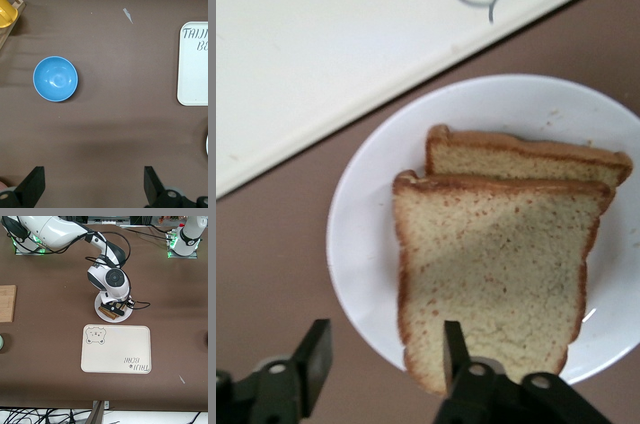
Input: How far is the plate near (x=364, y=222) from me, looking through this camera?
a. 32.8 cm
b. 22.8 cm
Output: b.
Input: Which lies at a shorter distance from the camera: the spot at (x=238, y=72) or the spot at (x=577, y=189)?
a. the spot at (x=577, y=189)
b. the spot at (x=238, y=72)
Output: a.
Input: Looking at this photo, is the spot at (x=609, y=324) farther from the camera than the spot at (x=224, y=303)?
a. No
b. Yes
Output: a.
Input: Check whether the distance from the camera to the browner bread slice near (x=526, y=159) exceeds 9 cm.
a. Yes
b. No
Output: a.
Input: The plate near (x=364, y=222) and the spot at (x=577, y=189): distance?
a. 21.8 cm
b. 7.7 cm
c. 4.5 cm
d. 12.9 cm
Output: d.
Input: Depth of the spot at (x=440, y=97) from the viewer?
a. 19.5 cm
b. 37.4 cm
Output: a.
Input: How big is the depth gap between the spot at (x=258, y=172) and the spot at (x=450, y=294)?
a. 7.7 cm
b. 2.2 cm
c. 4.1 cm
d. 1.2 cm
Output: c.
